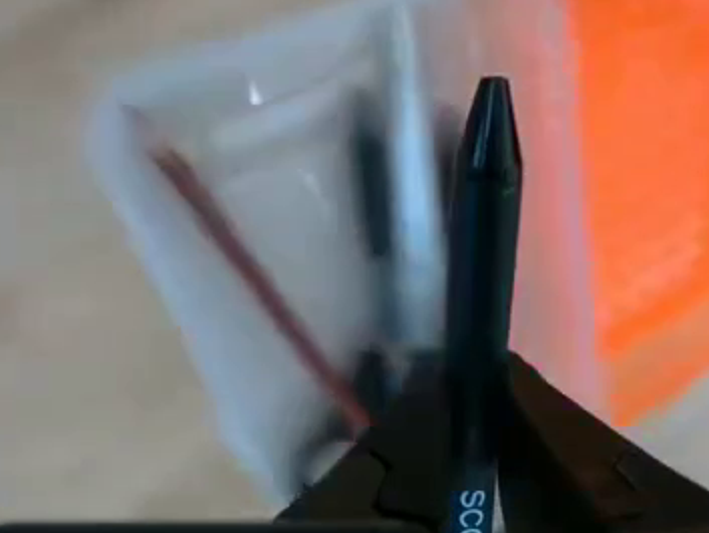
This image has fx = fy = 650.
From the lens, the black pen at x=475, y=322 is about 94 mm away.
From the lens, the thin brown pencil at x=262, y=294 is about 214 mm away.
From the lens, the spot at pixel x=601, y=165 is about 257 mm away.
